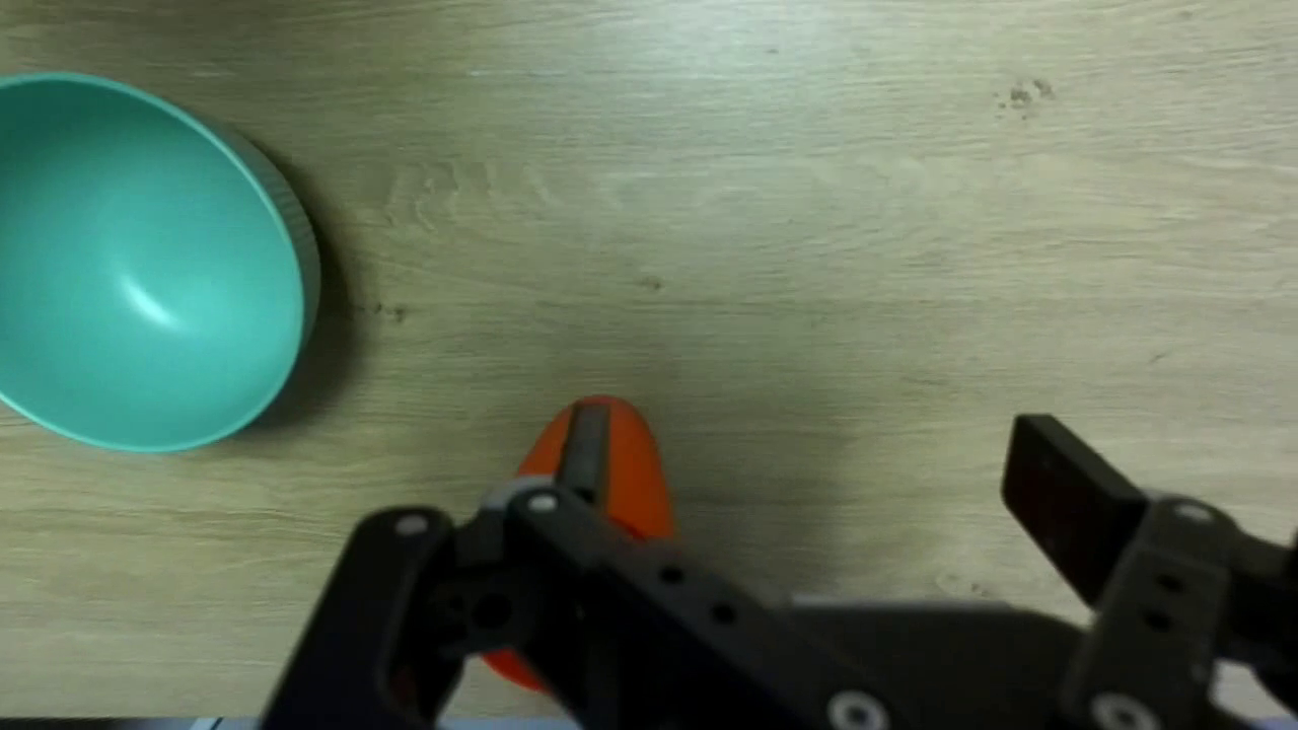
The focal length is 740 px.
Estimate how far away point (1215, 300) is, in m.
0.357
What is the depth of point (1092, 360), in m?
0.368
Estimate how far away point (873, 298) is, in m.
0.357
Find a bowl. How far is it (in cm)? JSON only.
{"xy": [153, 223], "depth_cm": 34.0}
